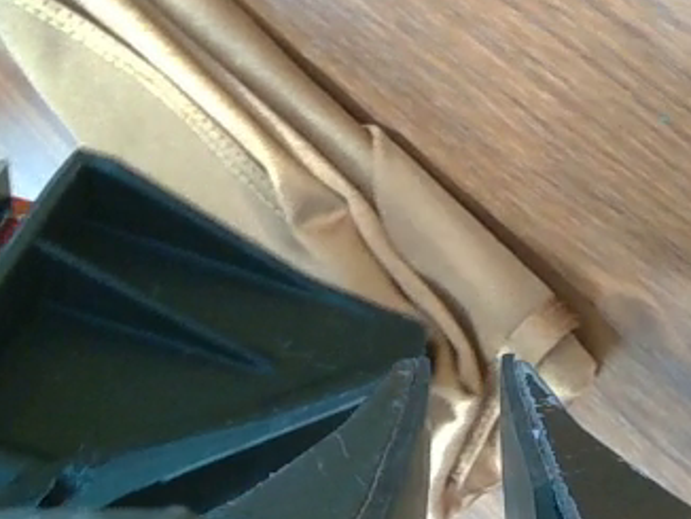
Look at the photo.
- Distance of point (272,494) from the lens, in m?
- 0.086 m
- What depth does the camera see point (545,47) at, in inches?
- 6.1 in
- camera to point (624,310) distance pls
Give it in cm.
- 17.1 cm
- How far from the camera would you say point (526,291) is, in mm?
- 186 mm
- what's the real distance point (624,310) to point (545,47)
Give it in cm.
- 5.7 cm
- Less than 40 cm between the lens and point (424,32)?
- Yes
